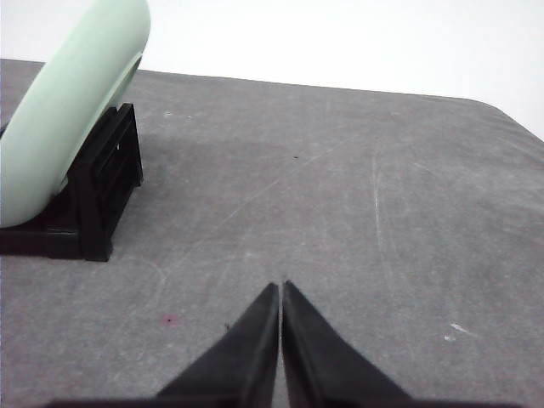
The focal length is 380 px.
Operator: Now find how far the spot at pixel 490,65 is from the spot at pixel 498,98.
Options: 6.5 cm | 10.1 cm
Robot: 6.5 cm
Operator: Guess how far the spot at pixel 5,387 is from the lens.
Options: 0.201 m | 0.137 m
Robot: 0.201 m
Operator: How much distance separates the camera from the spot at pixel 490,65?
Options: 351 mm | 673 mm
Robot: 673 mm
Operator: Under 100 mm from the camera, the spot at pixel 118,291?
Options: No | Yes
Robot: No
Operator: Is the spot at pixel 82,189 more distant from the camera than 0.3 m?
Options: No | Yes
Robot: No
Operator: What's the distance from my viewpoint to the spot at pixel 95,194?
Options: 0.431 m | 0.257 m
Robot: 0.257 m
